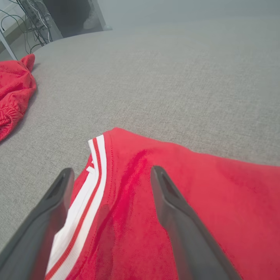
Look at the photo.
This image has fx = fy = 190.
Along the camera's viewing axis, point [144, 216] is 13.3 cm out.
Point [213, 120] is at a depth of 18.2 cm.
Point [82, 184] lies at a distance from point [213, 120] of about 12.7 cm.
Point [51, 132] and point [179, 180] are 18.4 cm apart.
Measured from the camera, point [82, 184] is 15.7 cm away.
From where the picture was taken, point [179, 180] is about 14.1 cm away.
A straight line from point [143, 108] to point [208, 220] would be 13.3 cm long.
